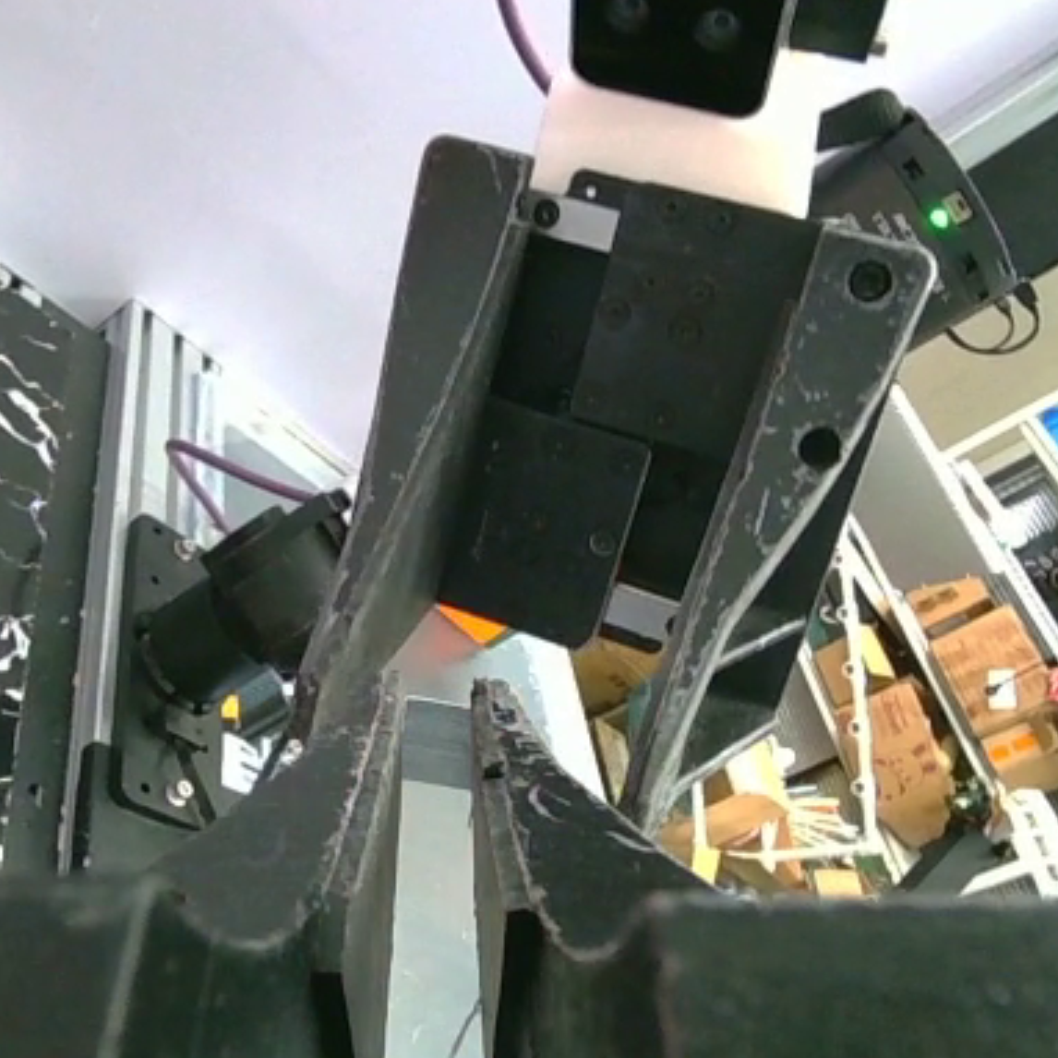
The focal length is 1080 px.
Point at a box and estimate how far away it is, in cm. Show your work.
Position in the image: (990, 660)
Edges: (968, 624), (1024, 719)
Apparent size = sqrt((1024 - 968)**2 + (719 - 624)**2) = 110 px
Physical size ~ 38.8 cm
Distance from the camera = focal length * physical size / apparent size = 1080 * 38.8 / 110 = 380.9 cm
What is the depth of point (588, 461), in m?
0.235
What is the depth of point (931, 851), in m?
3.798
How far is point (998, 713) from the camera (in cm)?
384.1
